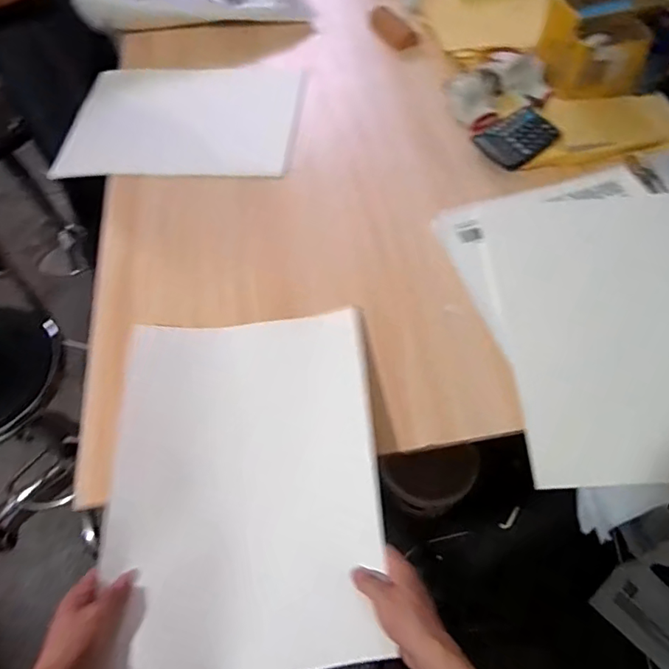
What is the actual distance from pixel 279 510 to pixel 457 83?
98.8 cm

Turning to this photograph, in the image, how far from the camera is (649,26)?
1047 millimetres

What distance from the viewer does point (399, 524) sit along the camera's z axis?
4.450 feet

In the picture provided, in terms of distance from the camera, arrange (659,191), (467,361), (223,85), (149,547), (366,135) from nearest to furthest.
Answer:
(149,547) → (467,361) → (659,191) → (366,135) → (223,85)

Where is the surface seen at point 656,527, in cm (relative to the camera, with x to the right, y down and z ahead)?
(84.9, 50.7, 134.0)

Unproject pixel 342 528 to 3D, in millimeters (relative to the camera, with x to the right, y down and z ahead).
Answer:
(12, 276, 730)

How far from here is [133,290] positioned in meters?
0.91

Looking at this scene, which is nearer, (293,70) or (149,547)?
(149,547)

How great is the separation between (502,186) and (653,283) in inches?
12.77

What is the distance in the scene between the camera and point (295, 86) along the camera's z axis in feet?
4.08

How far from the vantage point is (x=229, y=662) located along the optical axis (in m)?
0.64

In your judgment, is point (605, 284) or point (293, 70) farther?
point (293, 70)

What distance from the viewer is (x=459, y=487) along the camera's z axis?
4.182 feet

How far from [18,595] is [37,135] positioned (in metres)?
1.37

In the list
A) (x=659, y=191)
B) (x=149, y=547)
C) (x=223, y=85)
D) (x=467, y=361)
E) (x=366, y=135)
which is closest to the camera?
(x=149, y=547)

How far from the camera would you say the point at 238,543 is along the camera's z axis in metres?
0.69

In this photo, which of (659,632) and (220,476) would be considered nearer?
(220,476)

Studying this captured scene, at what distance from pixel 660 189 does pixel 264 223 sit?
731 mm

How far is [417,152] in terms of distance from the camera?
1.07 m

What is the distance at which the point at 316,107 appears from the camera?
1.20m

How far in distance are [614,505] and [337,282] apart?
54.9 centimetres

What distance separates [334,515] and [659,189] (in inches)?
31.97

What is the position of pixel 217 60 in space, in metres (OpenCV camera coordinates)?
(-0.288, -0.674, 1.312)
